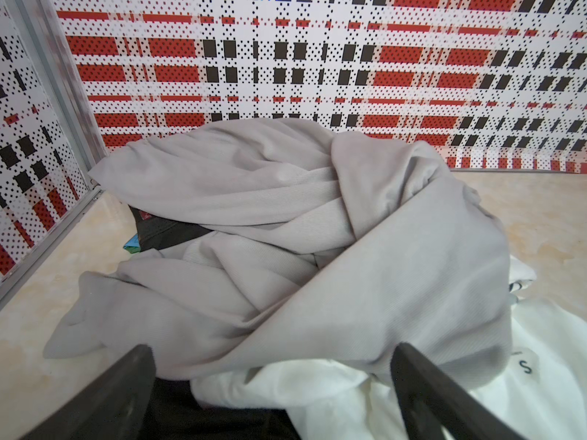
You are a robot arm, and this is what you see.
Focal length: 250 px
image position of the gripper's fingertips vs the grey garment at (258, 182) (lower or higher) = lower
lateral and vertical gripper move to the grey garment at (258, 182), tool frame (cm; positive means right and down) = -1, -2
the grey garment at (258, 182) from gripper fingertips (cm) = 13
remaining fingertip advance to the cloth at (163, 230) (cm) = 14
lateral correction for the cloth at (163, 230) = left
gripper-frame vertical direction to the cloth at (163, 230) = down
